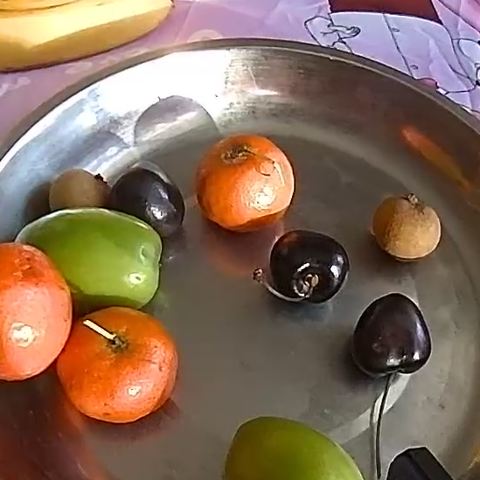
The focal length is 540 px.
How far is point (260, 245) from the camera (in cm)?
20.8
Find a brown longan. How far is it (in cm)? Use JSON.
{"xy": [406, 226], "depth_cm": 18.3}
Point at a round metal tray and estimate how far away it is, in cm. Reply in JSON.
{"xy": [458, 165], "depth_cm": 20.1}
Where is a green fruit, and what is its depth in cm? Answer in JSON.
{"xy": [96, 253], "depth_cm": 17.3}
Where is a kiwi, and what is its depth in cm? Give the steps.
Pixel: (77, 191)
Edges: (48, 191), (107, 186)
Span in pixels = sqrt((107 - 48)^2 + (191 - 186)^2) = 59 px
Actual span: about 2.3 cm
Distance = focal length * actual span / span in pixels = 540 * 2.3 / 59 = 21.1 cm
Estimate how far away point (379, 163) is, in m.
0.222
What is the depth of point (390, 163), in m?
0.220
